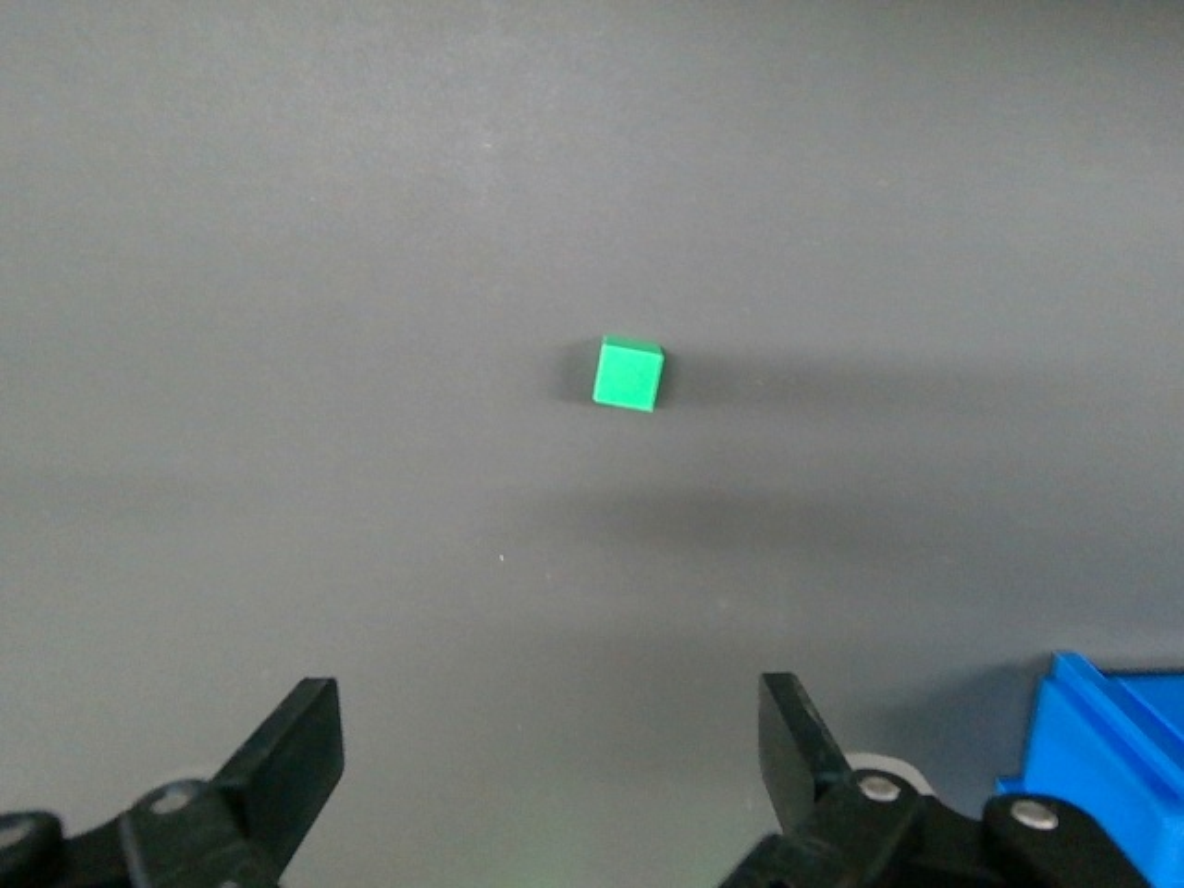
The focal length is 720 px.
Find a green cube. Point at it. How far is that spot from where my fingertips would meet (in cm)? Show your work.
Where the fingertips would meet: at (552, 723), depth ≈ 16.4 cm
Green cube: at (631, 361), depth ≈ 42.2 cm
Forward = object depth − fingertip depth = 42.2 − 16.4 = 25.8 cm
Right of the fingertips ≈ 3.0 cm
Down from the fingertips ≈ -11.5 cm
Straight-line distance = √(forward² + right² + down²) = √(25.8² + 3.0² + (-11.5)²) = 28.4 cm
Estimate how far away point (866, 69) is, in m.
0.399
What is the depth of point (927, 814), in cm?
10.1
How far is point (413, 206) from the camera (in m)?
0.425
